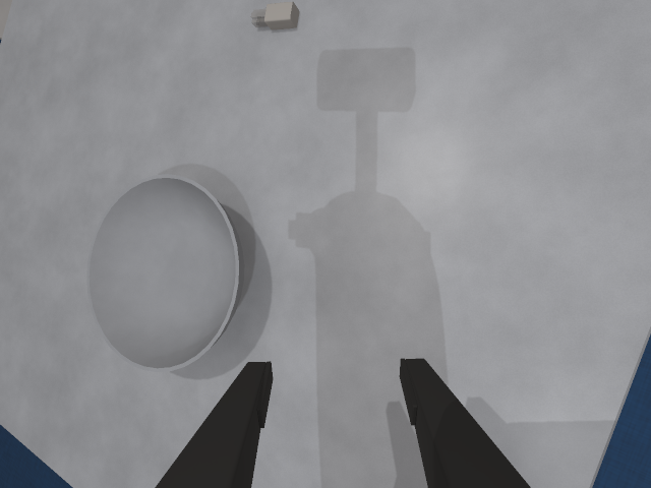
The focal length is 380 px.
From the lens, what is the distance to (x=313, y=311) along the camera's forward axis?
0.30m

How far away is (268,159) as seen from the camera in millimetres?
326

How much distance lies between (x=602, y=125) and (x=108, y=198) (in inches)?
16.99

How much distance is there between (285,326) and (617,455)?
92.5 cm

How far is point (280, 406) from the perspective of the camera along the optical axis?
30.5 cm

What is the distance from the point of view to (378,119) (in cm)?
29.1

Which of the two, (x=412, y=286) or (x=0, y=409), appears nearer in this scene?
(x=412, y=286)

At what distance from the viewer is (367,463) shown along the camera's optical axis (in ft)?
0.90

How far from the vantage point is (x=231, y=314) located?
0.902ft

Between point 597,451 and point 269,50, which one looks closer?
point 597,451

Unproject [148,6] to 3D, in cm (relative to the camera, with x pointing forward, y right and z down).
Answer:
(39.2, -18.5, -24.7)

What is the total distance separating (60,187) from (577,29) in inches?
19.68

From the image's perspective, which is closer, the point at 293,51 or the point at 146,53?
the point at 293,51

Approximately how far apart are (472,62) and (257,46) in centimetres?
18.6

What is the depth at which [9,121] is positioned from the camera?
466 mm

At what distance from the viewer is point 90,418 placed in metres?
0.38

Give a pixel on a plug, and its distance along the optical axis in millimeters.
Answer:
[277,16], 316 millimeters

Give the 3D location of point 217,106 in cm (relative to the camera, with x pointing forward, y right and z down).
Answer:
(35.0, -10.1, -12.8)
